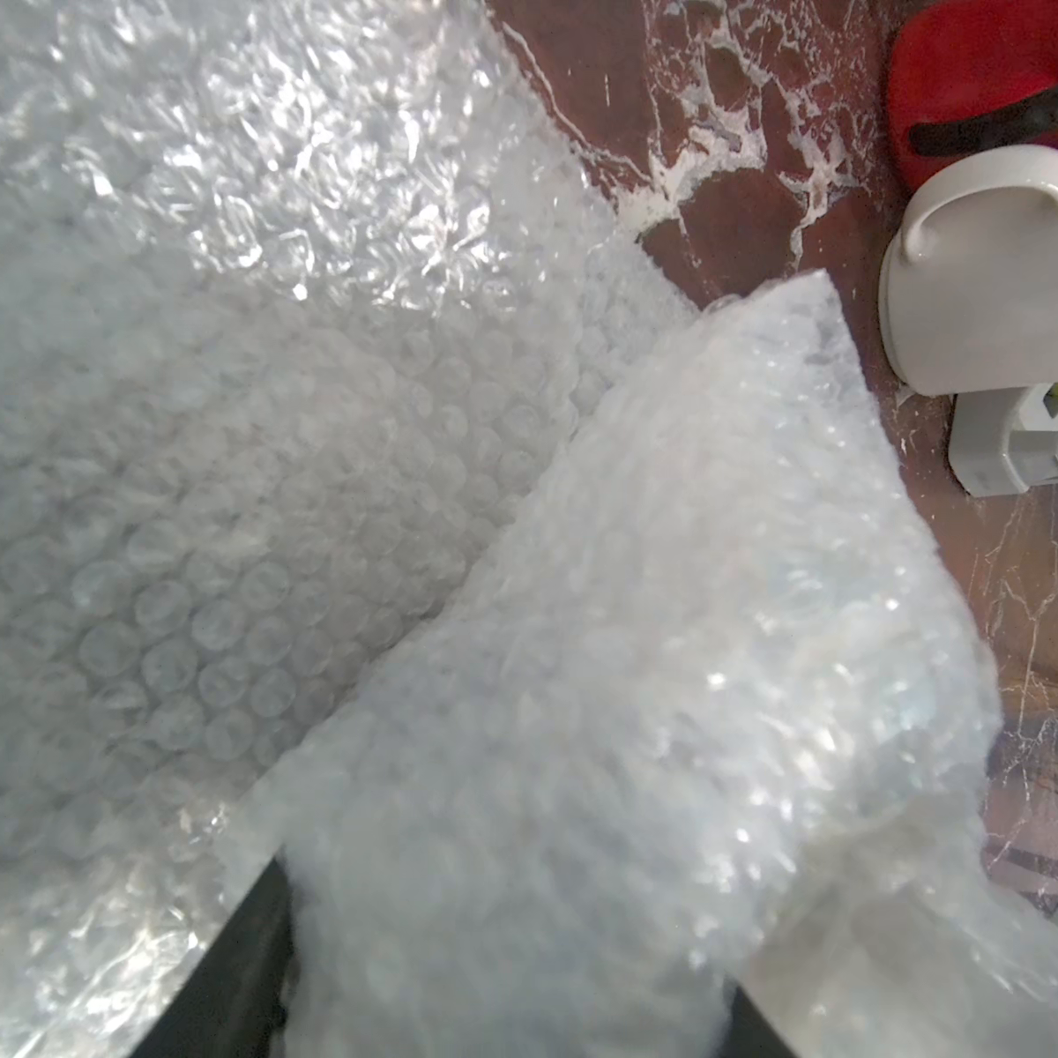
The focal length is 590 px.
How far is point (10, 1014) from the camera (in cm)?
10.3
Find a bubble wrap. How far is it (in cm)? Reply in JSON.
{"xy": [123, 321], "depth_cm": 10.9}
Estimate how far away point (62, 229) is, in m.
0.10
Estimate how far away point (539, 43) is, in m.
0.16
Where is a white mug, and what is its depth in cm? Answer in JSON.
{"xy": [1029, 273], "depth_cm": 23.2}
